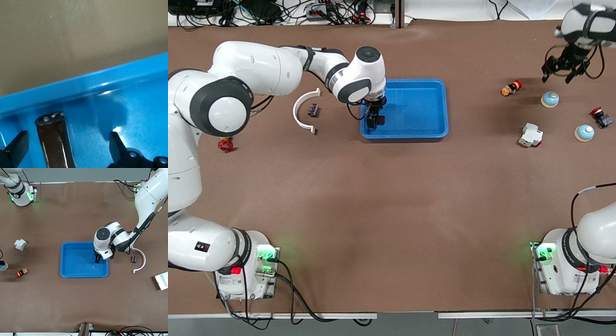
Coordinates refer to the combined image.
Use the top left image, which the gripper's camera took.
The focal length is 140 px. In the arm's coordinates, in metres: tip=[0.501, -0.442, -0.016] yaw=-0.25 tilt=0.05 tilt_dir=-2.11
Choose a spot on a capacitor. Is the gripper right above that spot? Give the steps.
Capacitor: pixel (54, 142)
Going straight down, the gripper lands at: (69, 139)
Gap right in the picture ≈ -0.011 m
Gap up in the picture ≈ 0.017 m, ignoring height (the point only appears below the landing spot because of the viewpoint)
Picture right, in the arm's axes = (cos(yaw), sin(yaw)) = (cos(-0.25), sin(-0.25)) = (0.969, -0.247)
Picture up, in the arm's axes = (-sin(yaw), cos(yaw)) = (0.247, 0.969)
Move = gap right × picture right + gap up × picture up = -0.011 × (0.969, -0.247) + 0.017 × (0.247, 0.969) = (-0.006, 0.019) m
Target = tip + move = (0.501, -0.442) + (-0.006, 0.019) = (0.495, -0.423) m
Distance to move = √((-0.006)² + 0.019²) = 0.01992 m
Lined up (within 0.02 m)? 0.01992 < 0.02, so yes
